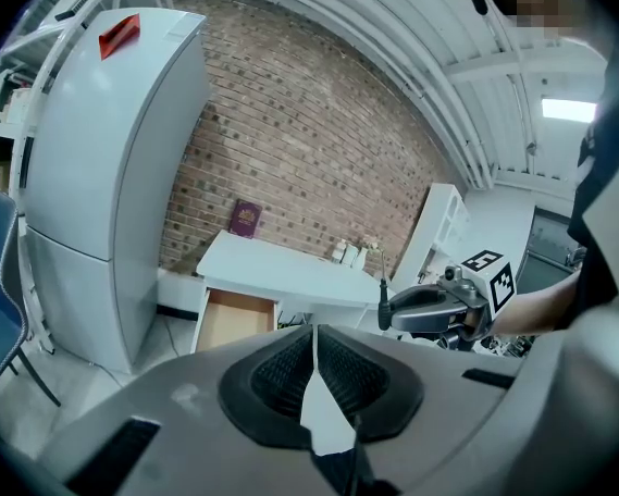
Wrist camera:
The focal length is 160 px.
If I drew a straight line from the spot at (x=358, y=265) to the spot at (x=395, y=115), how long would it be, in mm? Just the number. Answer: 1463
What's the camera-distance offset of the spot at (x=388, y=170) beyond the spot at (x=203, y=127), in mm? Just the number. Answer: 594
Looking at this photo, what's the depth of the spot at (x=368, y=127), in mm? Just the number. Answer: 1139
Next, the distance between the spot at (x=203, y=127) and the spot at (x=171, y=166). Give it in mm. Just the number. Answer: 335
Next, the distance between the spot at (x=368, y=127) and the spot at (x=388, y=170). Give it in mm. Just the number. Answer: 427
